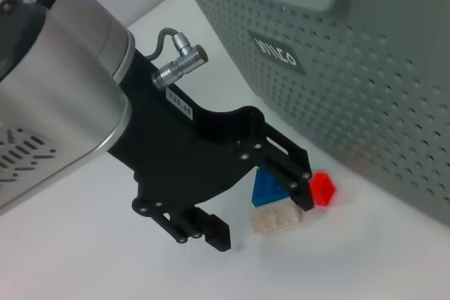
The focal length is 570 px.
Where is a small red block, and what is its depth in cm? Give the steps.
Location: (322, 186)
Edges: (323, 172), (323, 205)
Size in pixels = 205 - 172 = 33 px
True size ~ 2.1 cm
Distance from the camera = focal length * true size / size in pixels = 570 * 2.1 / 33 = 36.3 cm
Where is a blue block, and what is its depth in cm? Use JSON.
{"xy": [269, 191], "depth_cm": 38.8}
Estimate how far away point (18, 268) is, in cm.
47.7
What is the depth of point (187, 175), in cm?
30.0
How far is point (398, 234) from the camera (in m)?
0.330
